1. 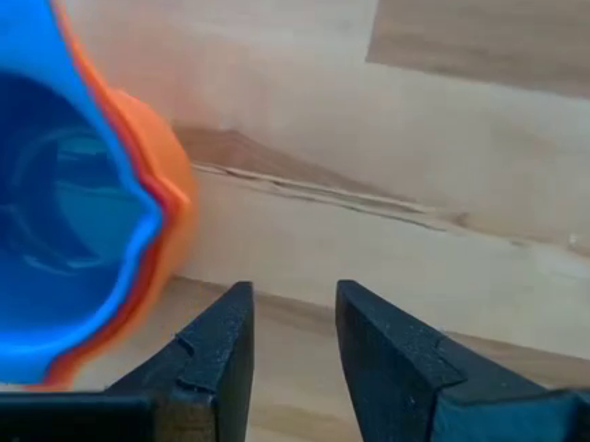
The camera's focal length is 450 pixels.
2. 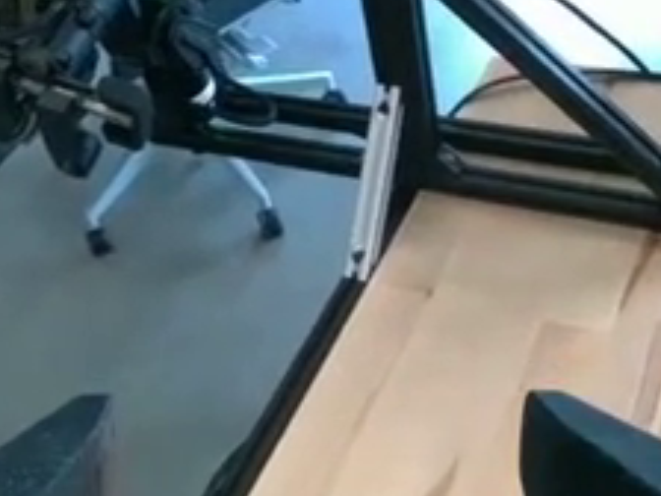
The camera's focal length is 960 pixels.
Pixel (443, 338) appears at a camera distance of 28.2 in.
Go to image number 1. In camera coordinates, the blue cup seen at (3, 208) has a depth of 5.8 in.
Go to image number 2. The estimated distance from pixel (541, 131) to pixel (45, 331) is 55.5 in.
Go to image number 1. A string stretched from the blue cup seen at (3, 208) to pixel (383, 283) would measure 5.5 in.
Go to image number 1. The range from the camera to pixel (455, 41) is 6.0 in.
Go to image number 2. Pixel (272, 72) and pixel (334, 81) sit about 6.5 in from each other.
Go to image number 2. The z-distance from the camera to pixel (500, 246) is 30.4 in.
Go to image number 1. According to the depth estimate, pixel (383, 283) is 6.5 in from the camera.
